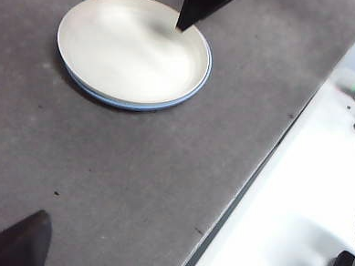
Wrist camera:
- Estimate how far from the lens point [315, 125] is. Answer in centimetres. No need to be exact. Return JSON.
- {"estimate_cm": 56}
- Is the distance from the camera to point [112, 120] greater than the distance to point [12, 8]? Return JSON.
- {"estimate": false}
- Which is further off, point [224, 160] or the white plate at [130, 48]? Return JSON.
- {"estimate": "white plate at [130, 48]"}
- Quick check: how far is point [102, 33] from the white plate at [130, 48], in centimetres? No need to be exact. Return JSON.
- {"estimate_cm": 5}
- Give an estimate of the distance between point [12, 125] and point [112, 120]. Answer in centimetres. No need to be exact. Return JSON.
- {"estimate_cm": 11}
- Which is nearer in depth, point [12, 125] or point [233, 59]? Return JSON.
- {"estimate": "point [12, 125]"}
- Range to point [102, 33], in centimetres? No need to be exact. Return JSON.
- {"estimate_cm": 60}
